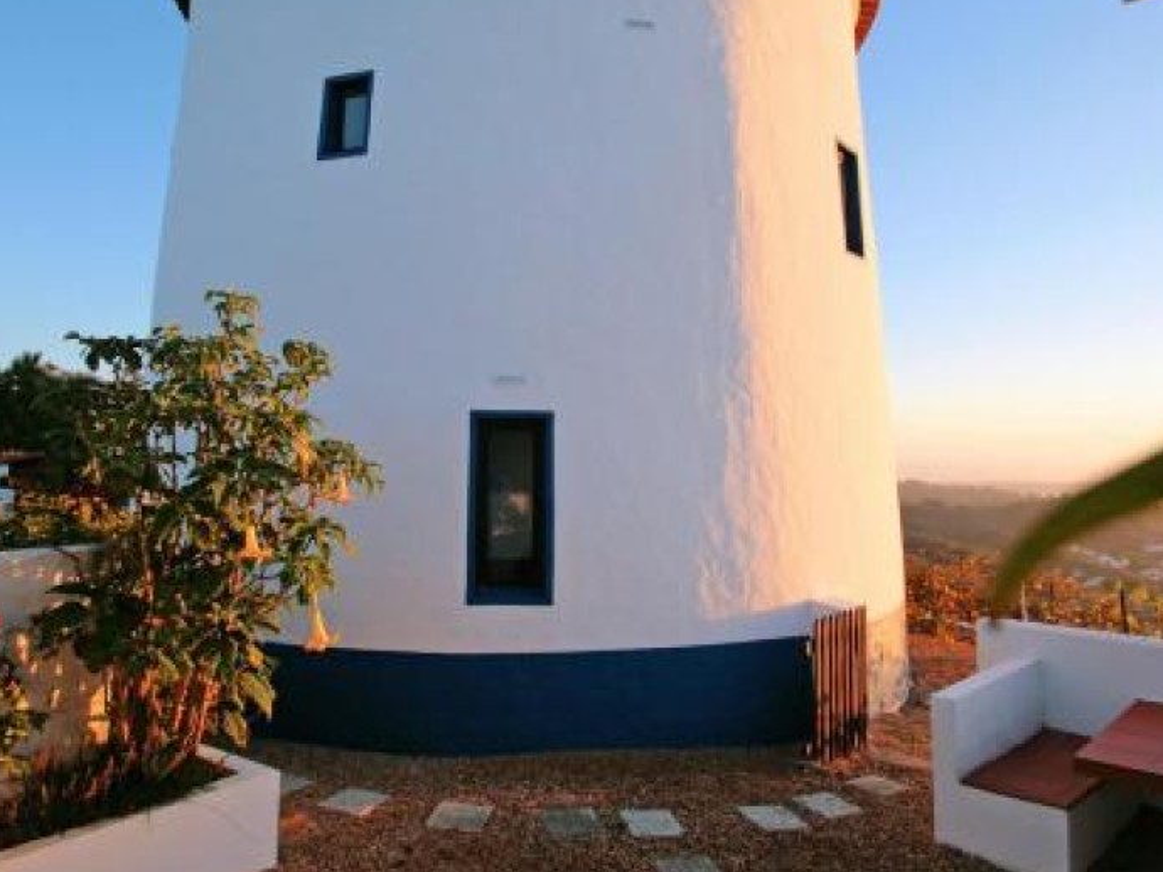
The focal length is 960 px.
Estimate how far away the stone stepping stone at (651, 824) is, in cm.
579.3
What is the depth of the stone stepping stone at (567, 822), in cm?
579.7
